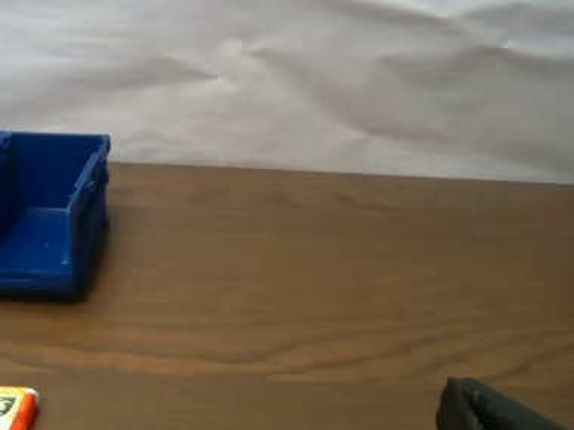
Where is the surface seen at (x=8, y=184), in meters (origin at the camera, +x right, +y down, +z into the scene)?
(-0.253, -0.028, 0.419)

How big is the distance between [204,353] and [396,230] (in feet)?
0.868

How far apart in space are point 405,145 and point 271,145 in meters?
0.159

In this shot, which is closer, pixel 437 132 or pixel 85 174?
pixel 85 174

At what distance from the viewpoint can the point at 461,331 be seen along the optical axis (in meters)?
0.394

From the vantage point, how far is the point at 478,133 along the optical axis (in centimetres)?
61.6

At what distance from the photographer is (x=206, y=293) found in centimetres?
39.0

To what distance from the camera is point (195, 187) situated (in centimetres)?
55.4

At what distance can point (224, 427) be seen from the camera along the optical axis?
28.2cm

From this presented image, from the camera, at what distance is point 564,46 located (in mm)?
580

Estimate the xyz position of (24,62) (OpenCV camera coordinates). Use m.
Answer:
(-0.284, -0.167, 0.506)

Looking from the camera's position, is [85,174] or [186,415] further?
[85,174]

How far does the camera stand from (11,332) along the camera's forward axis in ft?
1.047

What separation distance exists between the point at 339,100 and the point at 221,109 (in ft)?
0.435

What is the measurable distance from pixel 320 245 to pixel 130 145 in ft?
0.843

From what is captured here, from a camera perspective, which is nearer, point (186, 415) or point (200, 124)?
point (186, 415)

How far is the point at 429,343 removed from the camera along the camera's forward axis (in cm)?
37.6
